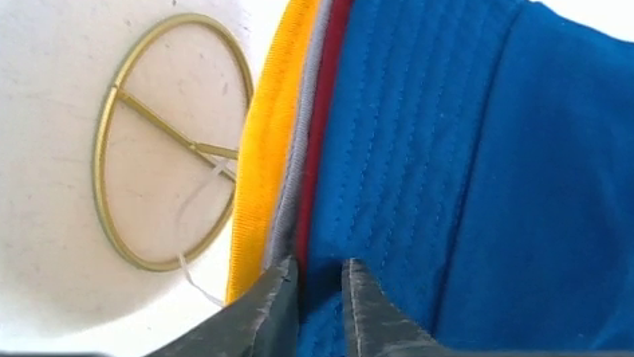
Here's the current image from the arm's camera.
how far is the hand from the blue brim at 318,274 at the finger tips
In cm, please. ~0.6 cm
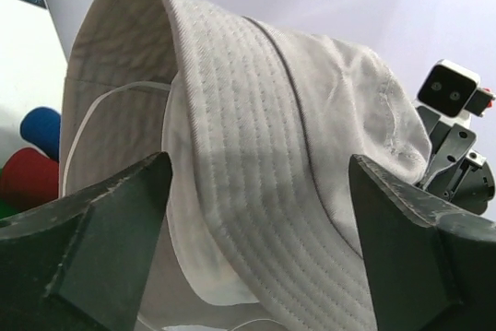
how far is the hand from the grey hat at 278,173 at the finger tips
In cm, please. ~1.4 cm
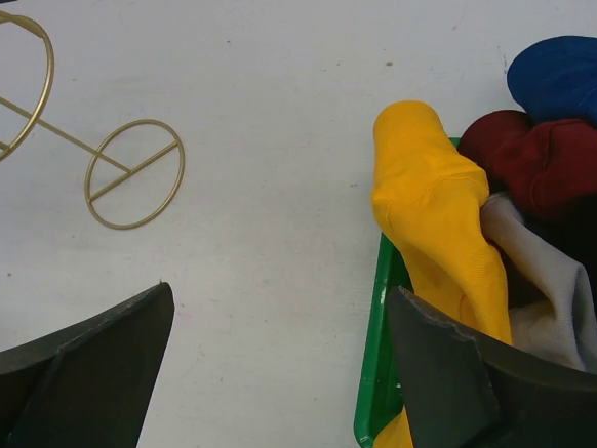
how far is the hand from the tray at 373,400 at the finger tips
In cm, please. ~17.8 cm
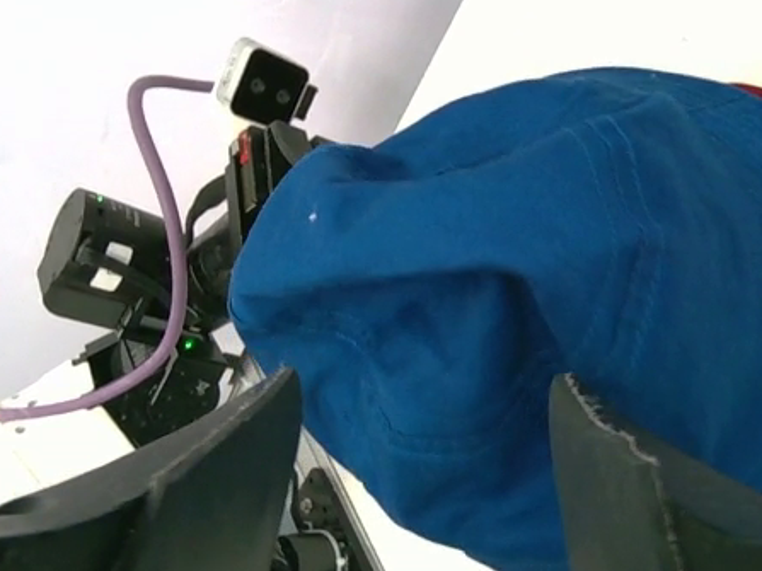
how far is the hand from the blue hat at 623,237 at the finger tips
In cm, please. ~5.6 cm
